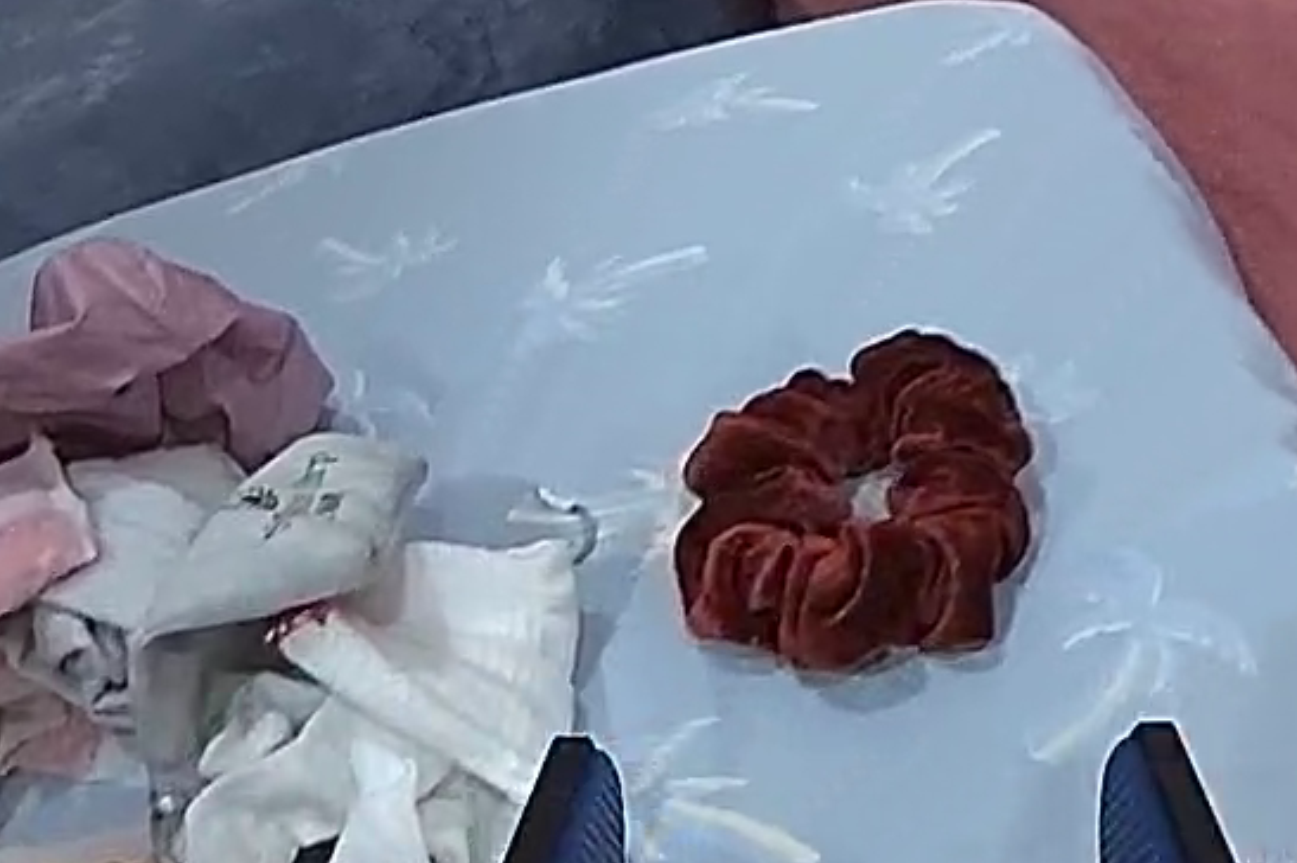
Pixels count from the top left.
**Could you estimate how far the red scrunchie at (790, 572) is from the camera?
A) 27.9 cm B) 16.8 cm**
A) 27.9 cm

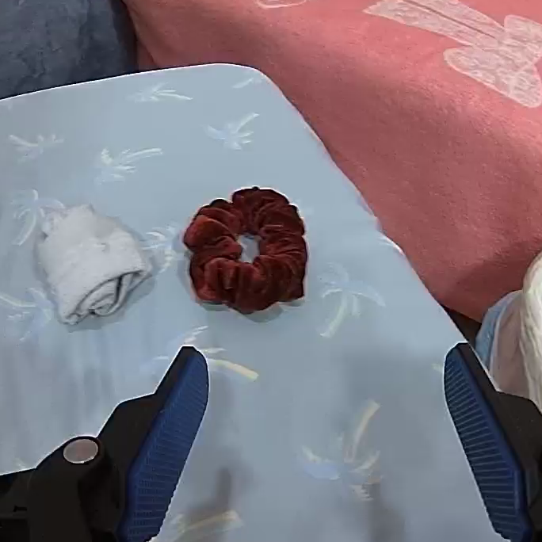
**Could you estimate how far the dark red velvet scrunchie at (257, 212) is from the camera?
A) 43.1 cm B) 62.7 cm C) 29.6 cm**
C) 29.6 cm

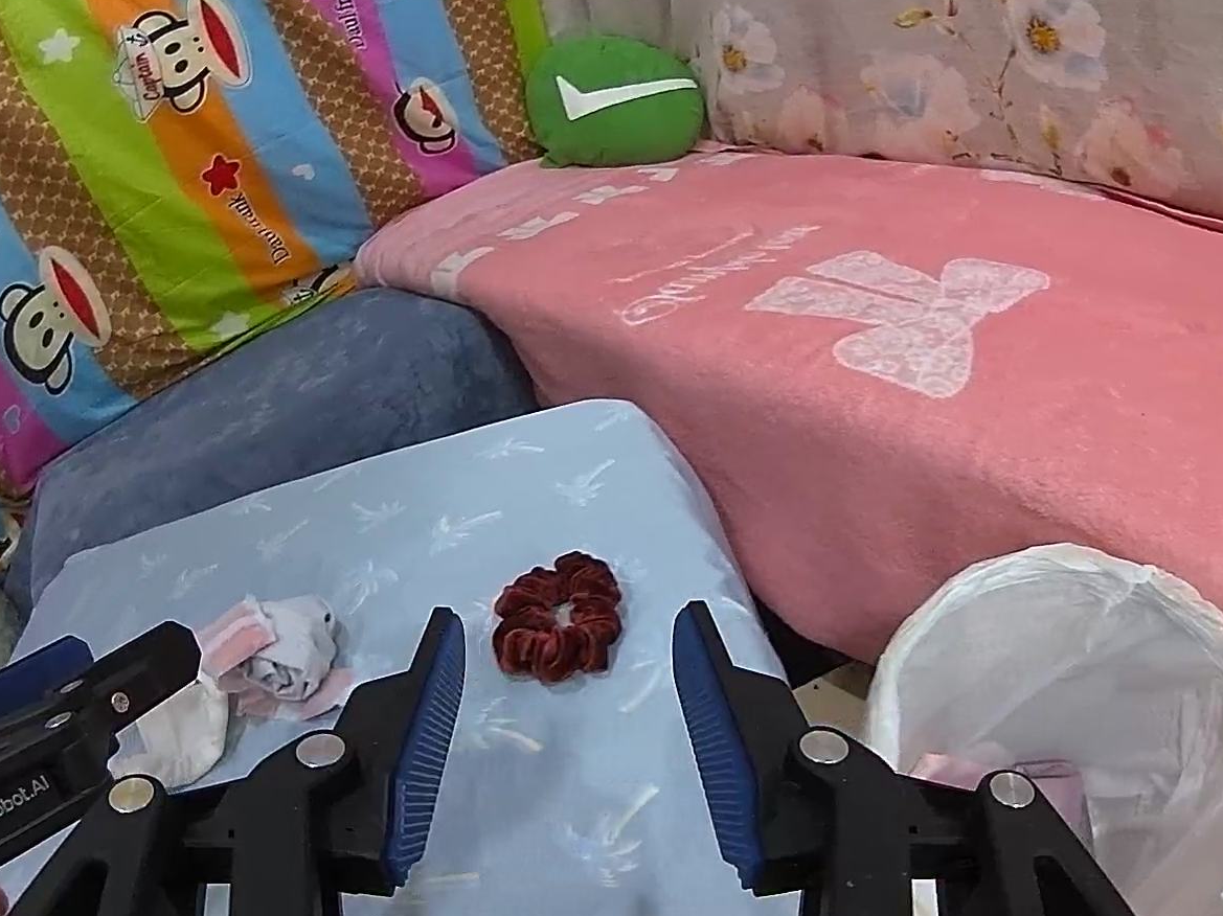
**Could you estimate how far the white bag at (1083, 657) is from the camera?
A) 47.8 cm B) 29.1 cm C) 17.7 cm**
B) 29.1 cm

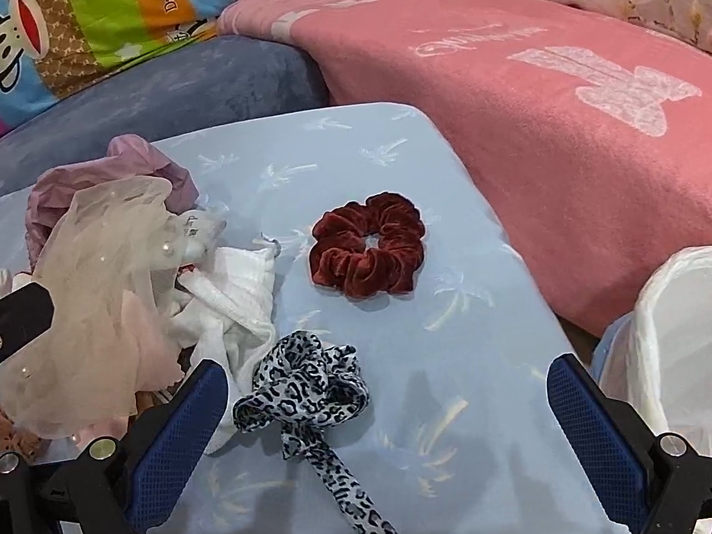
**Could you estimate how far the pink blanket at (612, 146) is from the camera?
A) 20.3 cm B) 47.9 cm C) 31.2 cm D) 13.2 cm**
C) 31.2 cm

